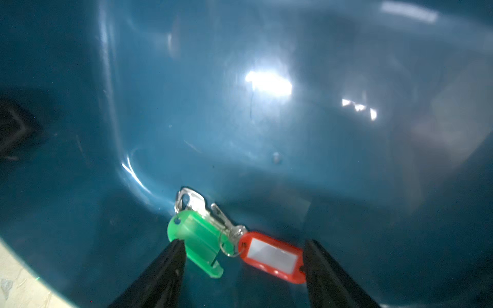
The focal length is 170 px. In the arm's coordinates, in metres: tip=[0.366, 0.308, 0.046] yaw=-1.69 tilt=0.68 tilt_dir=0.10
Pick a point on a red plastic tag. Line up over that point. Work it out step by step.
Red plastic tag: pixel (272, 256)
Spot straight below the gripper: (248, 243)
Offset right in the picture ≈ 0.015 m
Offset up in the picture ≈ -0.006 m
Picture right, in the arm's axes = (cos(yaw), sin(yaw)) = (cos(-1.69), sin(-1.69)) = (-0.119, -0.993)
Picture up, in the arm's axes = (-sin(yaw), cos(yaw)) = (0.993, -0.119)
Move = offset right × picture right + offset up × picture up = 0.015 × (-0.119, -0.993) + (-0.006) × (0.993, -0.119) = (-0.008, -0.014) m
New position = tip + move = (0.366, 0.308) + (-0.008, -0.014) = (0.358, 0.294) m
Length of the move = √((-0.008)² + (-0.014)²) = 0.016 m
Lined up before the move (within 0.02 m)? 0.016 < 0.02, so yes
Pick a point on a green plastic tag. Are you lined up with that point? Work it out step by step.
Green plastic tag: pixel (194, 238)
Spot straight below the gripper: (248, 243)
Offset right in the picture ≈ -0.032 m
Offset up in the picture ≈ 0.003 m
Picture right, in the arm's axes = (cos(yaw), sin(yaw)) = (cos(-1.69), sin(-1.69)) = (-0.119, -0.993)
Picture up, in the arm's axes = (-sin(yaw), cos(yaw)) = (0.993, -0.119)
Move = offset right × picture right + offset up × picture up = -0.032 × (-0.119, -0.993) + 0.003 × (0.993, -0.119) = (0.007, 0.031) m
New position = tip + move = (0.366, 0.308) + (0.007, 0.031) = (0.373, 0.339) m
Length of the move = √(0.007² + 0.031²) = 0.032 m
Lined up (within 0.02 m)? 0.032 ≥ 0.02, so no
